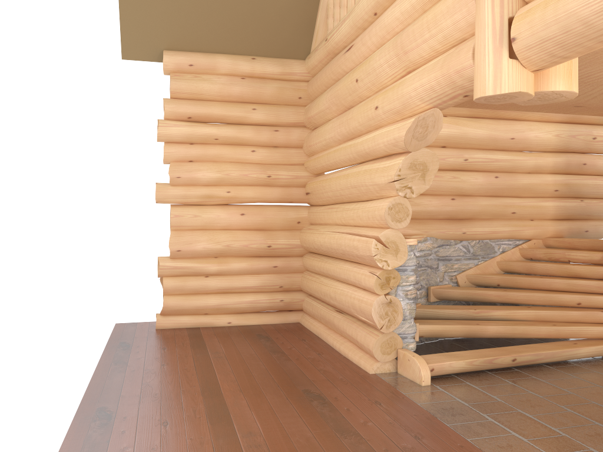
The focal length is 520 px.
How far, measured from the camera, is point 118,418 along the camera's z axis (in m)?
4.54

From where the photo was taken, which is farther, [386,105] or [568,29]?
[386,105]

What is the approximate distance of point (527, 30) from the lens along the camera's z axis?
335cm

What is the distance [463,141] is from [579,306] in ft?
8.76

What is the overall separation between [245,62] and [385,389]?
558 centimetres

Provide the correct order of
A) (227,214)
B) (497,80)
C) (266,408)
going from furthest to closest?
(227,214) > (266,408) > (497,80)

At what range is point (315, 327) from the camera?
7.91 metres

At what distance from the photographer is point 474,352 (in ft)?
19.7

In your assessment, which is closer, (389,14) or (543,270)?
(389,14)

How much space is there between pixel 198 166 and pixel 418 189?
3.98 m

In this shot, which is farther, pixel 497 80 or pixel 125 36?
pixel 125 36

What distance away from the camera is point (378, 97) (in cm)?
568

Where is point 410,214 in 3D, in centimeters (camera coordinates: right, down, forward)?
(120, -13, 575)

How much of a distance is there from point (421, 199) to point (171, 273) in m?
4.02

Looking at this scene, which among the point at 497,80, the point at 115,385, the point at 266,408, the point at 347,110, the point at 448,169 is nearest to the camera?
the point at 497,80

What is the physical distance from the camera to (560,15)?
3.08 m

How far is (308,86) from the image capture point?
8605 mm

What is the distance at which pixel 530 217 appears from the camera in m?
7.75

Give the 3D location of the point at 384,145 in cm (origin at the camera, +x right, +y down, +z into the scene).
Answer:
(89, -86, 561)

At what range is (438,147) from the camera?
7415 mm

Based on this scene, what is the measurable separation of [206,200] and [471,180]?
4078mm

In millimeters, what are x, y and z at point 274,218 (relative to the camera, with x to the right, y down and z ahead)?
(-444, -132, 8660)

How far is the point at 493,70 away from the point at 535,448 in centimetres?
280
